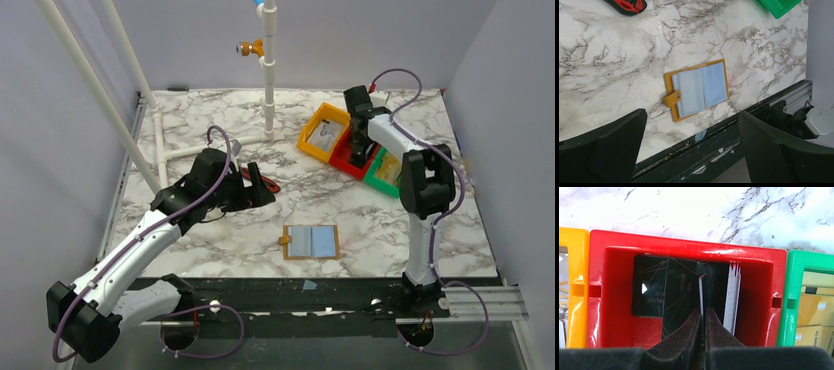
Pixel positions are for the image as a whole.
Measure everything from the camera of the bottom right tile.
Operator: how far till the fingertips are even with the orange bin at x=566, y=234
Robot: 1.4 cm
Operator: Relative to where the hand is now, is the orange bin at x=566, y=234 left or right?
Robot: left
